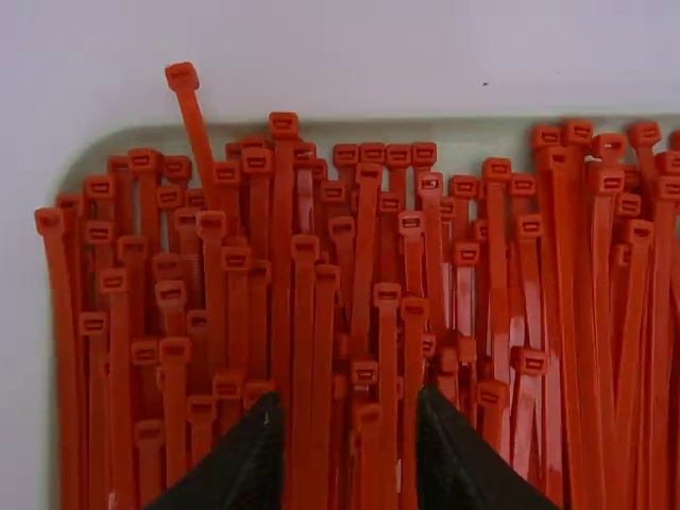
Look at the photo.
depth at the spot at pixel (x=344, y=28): 159 mm
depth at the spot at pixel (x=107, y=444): 131 mm
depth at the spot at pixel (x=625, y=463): 138 mm
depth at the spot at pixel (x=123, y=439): 128 mm
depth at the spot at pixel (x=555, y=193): 142 mm
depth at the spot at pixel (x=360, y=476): 131 mm
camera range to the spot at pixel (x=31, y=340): 139 mm
